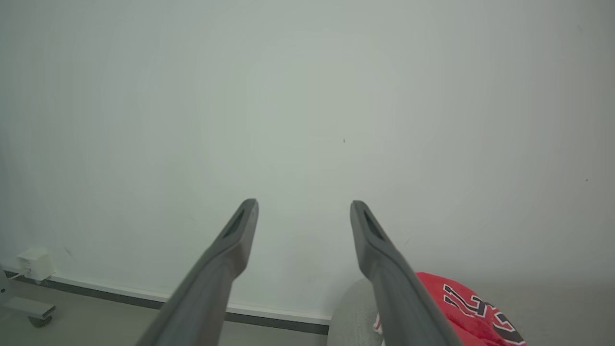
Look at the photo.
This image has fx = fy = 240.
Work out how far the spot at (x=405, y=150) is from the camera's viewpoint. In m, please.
~0.515 m
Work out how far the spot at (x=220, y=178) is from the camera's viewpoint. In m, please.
~0.597 m
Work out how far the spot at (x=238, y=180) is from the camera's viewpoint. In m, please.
~0.593 m
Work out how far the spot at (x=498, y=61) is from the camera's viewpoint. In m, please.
~0.431 m
